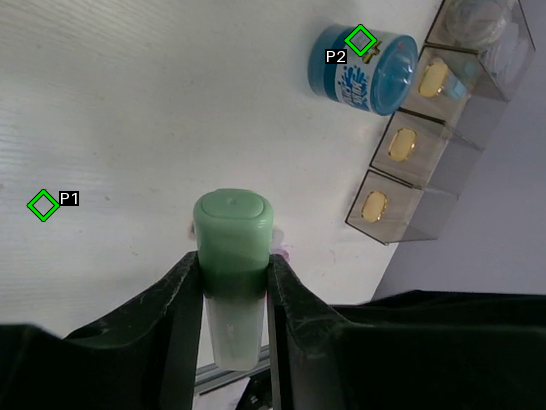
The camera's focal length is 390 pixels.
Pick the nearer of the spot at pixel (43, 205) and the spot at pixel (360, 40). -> The spot at pixel (43, 205)
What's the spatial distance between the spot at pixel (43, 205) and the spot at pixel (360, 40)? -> Around 265mm
